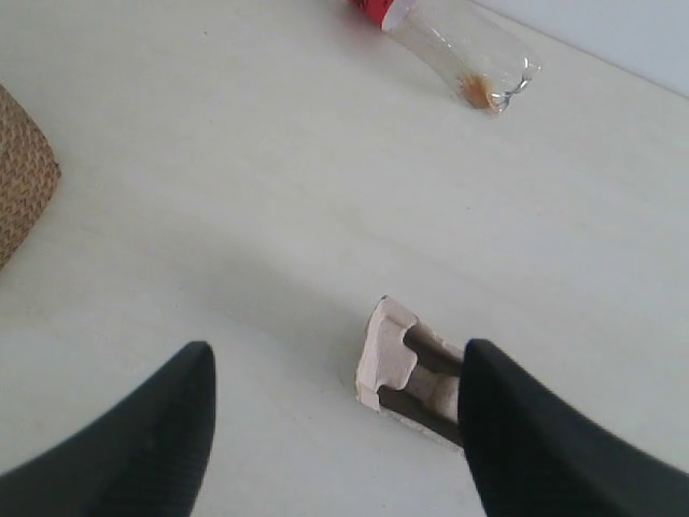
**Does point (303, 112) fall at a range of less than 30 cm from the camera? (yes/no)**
no

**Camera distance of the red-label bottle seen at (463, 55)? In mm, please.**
Maybe 463 mm.

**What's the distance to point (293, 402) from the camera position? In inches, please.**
Somewhere near 14.8 in.

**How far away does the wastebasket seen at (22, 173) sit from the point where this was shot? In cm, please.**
33.2 cm, roughly.

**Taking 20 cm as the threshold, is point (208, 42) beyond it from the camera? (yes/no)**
yes

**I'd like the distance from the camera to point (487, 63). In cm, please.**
I'd say 46.4 cm.

